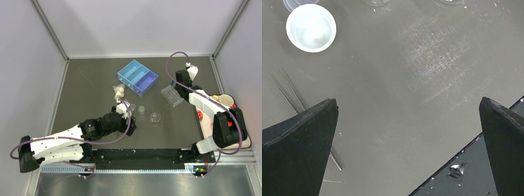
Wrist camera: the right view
In this image, is the white cup @ (311, 28) narrower than 8.1 centimetres? True or false? Answer: True.
Give the depth of the white cup @ (311, 28) relative to the camera. Tell me briefly. Answer: It's roughly 24.0 centimetres from the lens.
